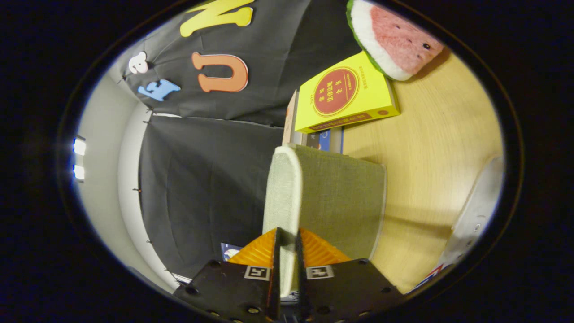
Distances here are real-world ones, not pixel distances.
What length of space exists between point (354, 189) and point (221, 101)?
830 millimetres

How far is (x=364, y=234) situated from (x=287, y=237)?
126 mm

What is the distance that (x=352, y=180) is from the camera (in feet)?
0.548

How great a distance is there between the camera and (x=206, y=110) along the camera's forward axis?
781 millimetres

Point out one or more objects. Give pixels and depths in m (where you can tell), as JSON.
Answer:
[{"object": "wooden table", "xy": [430, 147]}, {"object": "white shoe", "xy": [475, 220]}, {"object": "yellow book", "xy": [345, 94], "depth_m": 0.229}, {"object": "plush watermelon slice", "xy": [394, 40]}]

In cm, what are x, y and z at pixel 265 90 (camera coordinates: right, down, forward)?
(-11.8, -39.3, 56.7)

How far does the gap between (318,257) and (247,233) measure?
0.986 m

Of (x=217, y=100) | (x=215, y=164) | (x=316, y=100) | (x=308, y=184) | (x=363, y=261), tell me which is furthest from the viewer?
(x=215, y=164)

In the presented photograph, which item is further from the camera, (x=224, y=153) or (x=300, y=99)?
(x=224, y=153)

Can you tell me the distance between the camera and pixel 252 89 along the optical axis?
1.847ft

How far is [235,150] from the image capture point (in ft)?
2.874

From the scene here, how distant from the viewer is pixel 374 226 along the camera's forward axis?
0.179 m

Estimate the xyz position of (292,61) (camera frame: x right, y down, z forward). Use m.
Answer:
(0.003, -0.414, 0.373)

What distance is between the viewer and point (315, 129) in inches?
12.79

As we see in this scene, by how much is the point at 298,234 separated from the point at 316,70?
0.546 metres

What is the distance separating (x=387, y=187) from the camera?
0.647 ft

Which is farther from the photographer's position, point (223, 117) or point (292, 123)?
point (223, 117)

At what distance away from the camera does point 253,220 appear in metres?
0.896
